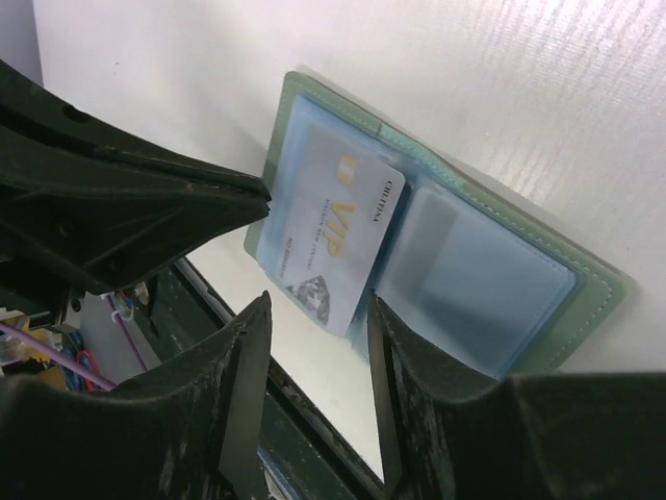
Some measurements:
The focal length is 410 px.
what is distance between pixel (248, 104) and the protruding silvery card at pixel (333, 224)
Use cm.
9.2
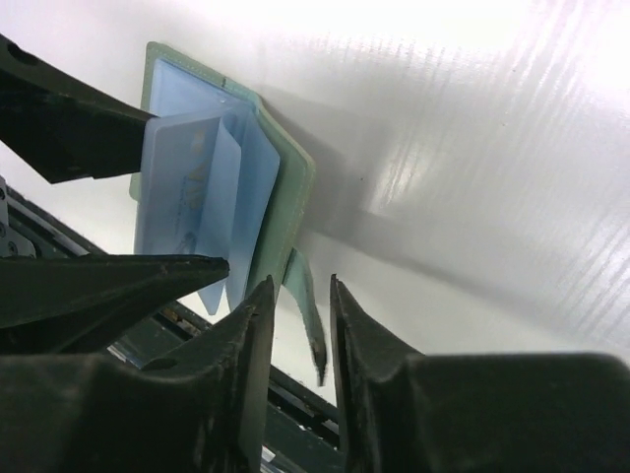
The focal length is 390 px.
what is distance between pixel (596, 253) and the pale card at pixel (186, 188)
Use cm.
16.7
